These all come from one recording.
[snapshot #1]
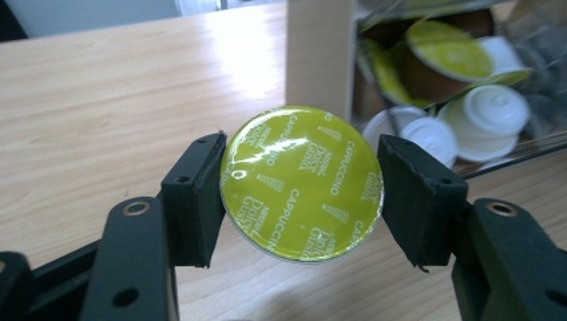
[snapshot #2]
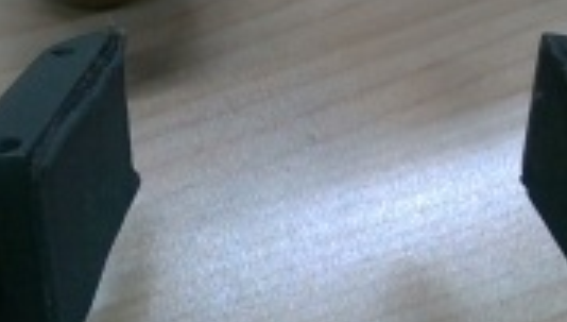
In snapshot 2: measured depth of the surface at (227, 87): 140 mm.
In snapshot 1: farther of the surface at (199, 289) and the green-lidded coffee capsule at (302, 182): The surface at (199, 289).
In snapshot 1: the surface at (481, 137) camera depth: 185 mm.
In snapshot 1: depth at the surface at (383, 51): 189 mm.
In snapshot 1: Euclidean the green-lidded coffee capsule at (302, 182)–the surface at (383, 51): 146 mm.
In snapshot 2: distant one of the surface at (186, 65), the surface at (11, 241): The surface at (186, 65).
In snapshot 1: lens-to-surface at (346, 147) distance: 87 mm.
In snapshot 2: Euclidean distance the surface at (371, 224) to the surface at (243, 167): 26 mm.
